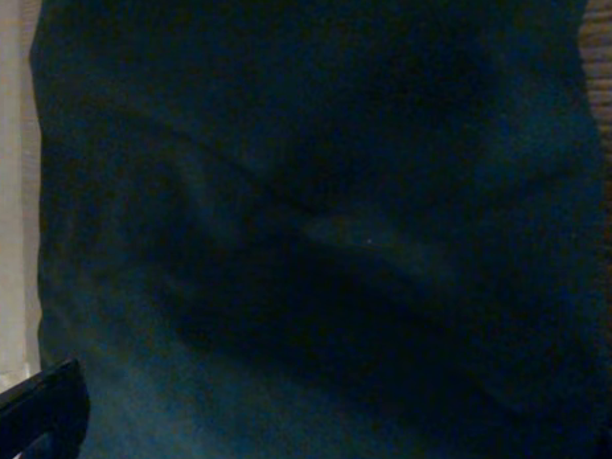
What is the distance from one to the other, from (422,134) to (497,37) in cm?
2.4

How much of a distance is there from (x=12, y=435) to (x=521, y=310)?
0.096 m

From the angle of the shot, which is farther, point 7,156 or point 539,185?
point 7,156

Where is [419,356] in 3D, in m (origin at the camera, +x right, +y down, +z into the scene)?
(0.026, 0.029, 0.097)

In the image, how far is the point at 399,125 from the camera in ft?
0.322

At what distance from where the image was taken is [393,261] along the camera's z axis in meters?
0.099

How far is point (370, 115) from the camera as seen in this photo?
0.102 metres

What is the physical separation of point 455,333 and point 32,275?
1.258ft

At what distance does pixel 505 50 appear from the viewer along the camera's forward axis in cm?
8.7

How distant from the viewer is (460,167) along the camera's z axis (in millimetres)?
91

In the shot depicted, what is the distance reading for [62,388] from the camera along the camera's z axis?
85 mm

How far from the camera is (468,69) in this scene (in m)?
0.090

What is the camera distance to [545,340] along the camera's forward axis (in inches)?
3.37

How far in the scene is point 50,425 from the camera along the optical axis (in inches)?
3.18

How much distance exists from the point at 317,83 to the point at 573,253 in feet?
0.225

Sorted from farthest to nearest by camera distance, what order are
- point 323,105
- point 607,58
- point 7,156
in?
1. point 7,156
2. point 323,105
3. point 607,58

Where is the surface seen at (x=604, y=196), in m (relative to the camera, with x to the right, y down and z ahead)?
(0.060, -0.007, 0.086)

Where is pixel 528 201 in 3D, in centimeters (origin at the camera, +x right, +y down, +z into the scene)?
(4.5, -0.6, 8.7)

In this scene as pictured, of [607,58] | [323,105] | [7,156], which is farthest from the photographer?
[7,156]

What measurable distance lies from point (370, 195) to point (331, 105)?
0.081 ft

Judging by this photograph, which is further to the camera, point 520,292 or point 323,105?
point 323,105

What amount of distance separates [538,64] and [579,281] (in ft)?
0.144

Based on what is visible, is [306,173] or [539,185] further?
[306,173]
